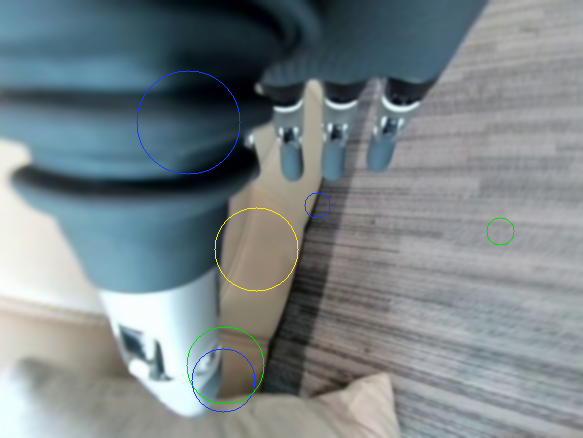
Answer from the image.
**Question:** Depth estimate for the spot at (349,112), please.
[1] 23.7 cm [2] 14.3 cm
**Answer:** [2] 14.3 cm

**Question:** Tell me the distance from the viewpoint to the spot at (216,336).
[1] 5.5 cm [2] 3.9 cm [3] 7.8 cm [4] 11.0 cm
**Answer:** [3] 7.8 cm

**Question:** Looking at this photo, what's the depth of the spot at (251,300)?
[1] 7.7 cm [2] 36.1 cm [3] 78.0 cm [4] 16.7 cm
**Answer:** [2] 36.1 cm

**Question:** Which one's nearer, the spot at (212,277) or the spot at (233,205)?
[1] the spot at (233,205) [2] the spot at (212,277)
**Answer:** [2] the spot at (212,277)

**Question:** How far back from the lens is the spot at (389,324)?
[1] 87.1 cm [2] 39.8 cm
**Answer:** [2] 39.8 cm

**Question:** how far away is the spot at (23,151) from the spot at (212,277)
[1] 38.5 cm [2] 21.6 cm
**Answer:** [2] 21.6 cm

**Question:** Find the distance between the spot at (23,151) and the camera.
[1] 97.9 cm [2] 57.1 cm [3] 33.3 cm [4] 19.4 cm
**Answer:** [4] 19.4 cm

